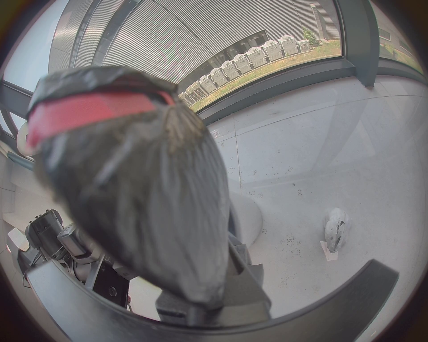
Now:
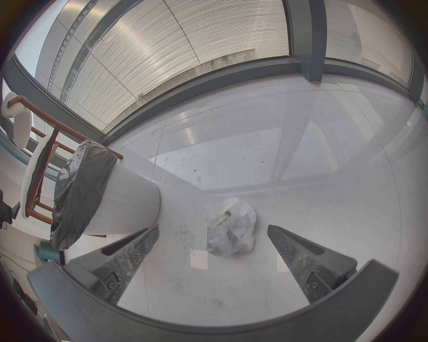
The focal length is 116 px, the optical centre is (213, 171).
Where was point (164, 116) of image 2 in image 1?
[229, 123]
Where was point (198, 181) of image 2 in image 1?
[299, 195]
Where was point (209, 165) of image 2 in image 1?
[306, 179]
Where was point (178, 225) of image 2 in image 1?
[283, 235]
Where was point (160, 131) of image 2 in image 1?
[232, 141]
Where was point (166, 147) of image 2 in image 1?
[250, 159]
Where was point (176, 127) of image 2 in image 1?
[254, 136]
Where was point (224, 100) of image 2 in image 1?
[299, 108]
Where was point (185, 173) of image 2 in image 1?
[283, 187]
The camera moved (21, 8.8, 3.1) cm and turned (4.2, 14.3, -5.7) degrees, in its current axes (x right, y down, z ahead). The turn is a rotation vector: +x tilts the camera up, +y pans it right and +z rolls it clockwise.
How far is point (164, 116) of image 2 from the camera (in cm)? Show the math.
In image 1: (229, 123)
Lens distortion: too large to triangulate
Estimated depth ≈ 52.4 cm
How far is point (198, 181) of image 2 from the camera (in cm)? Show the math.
In image 1: (299, 195)
Lens distortion: too large to triangulate
Estimated depth ≈ 31.1 cm
